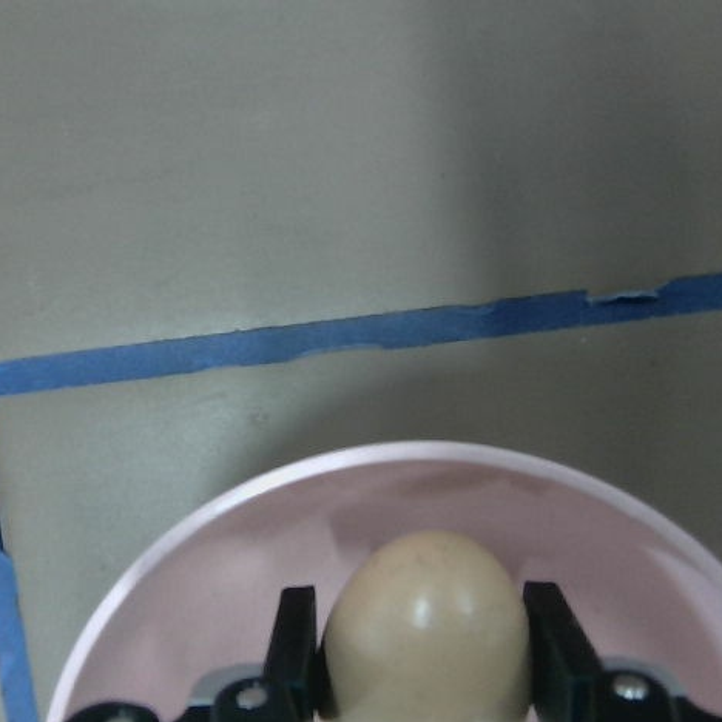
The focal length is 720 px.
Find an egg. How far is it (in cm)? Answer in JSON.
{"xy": [428, 628], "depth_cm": 13.2}
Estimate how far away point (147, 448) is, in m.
0.20
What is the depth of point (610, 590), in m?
0.18
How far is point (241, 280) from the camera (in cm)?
19.7
